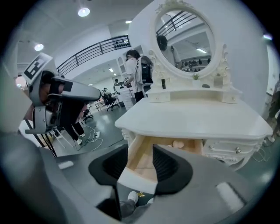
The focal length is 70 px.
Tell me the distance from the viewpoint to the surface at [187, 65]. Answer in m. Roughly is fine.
About 0.38 m.

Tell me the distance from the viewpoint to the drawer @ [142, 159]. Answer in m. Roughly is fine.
About 0.29 m.

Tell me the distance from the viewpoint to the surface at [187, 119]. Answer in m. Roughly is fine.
About 0.26 m.

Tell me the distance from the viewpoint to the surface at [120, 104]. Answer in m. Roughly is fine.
About 3.19 m.

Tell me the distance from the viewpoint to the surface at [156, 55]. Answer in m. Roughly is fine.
About 0.41 m.

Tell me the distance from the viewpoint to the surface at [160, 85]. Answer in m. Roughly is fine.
About 0.52 m.

